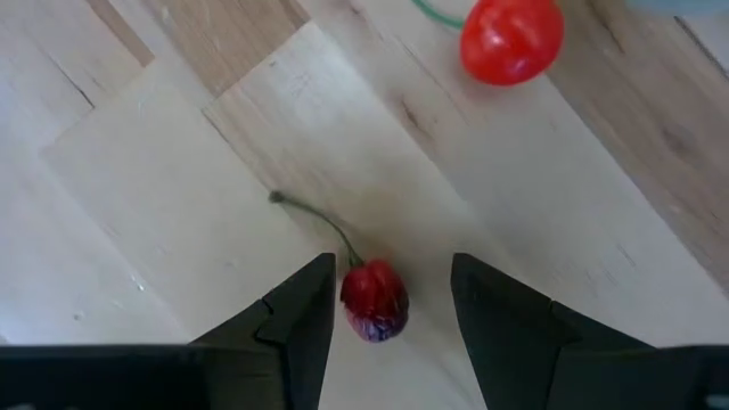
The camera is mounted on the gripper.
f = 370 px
[request] Distance between end-effector fingertips and the small dark red cherry at pixel <373, 301> (m)?
[reply] roughly 0.016 meters
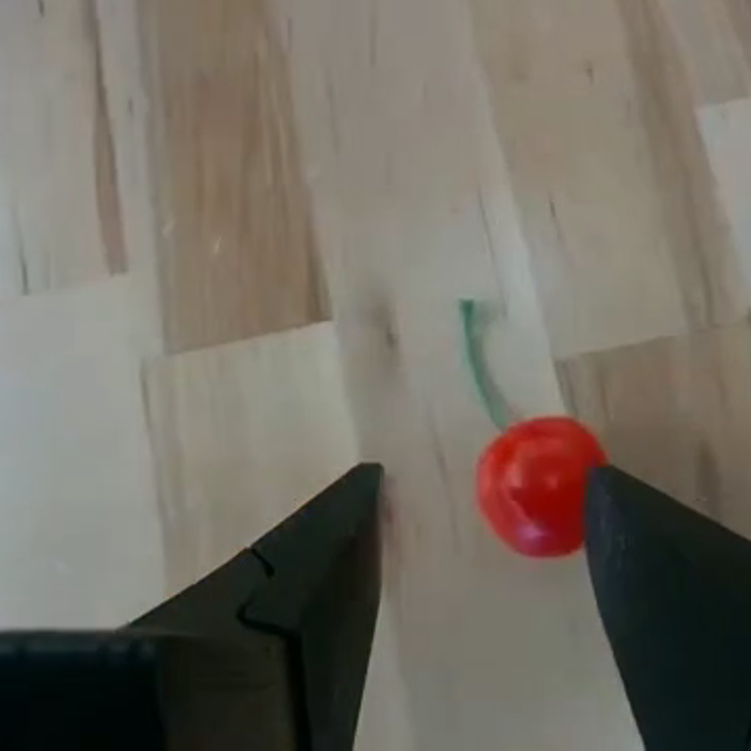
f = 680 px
[request] Distance between end-effector fingertips and the green stem at pixel <478, 366> (m)?
[reply] roughly 0.040 meters
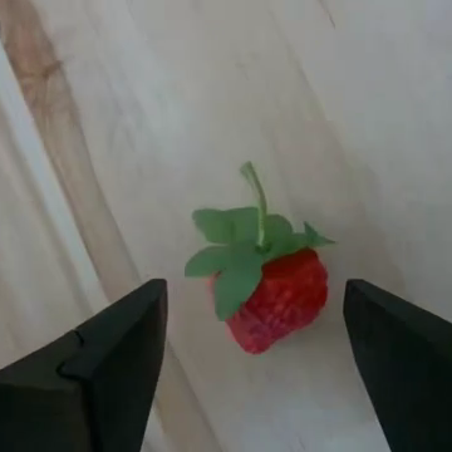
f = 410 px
[request] Distance between end-effector fingertips and the strawberry at pixel <271, 295> (m)?
[reply] roughly 0.006 meters
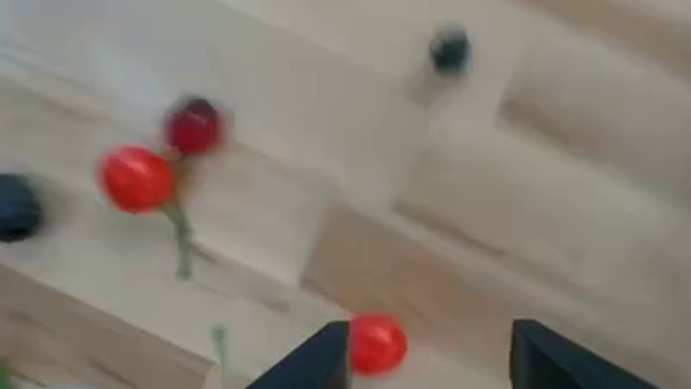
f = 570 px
[request] Distance between end-effector fingertips and the small red berry (m)?
[reply] roughly 0.102 meters
